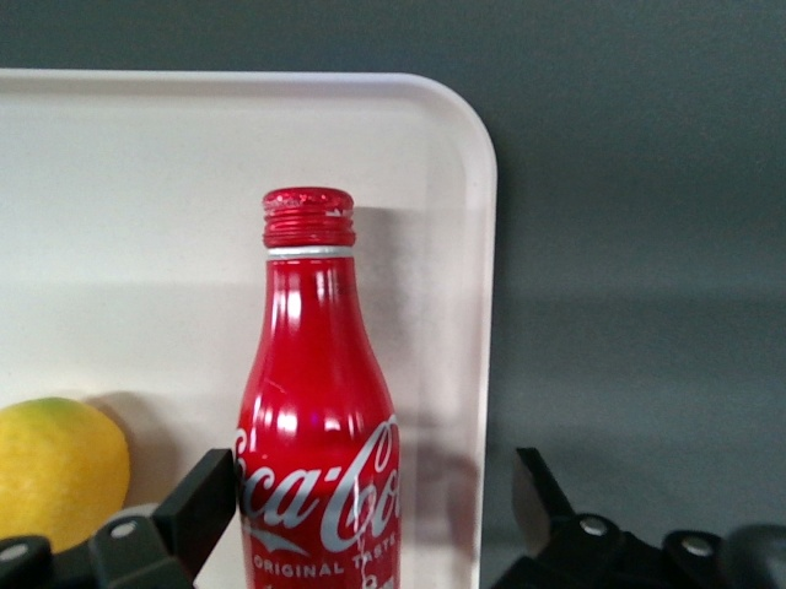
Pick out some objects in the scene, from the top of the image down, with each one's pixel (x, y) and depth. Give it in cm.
1. white tray: [133, 255], 18.3 cm
2. red Coca-Cola bottle: [317, 443], 12.7 cm
3. yellow lemon: [65, 466], 15.3 cm

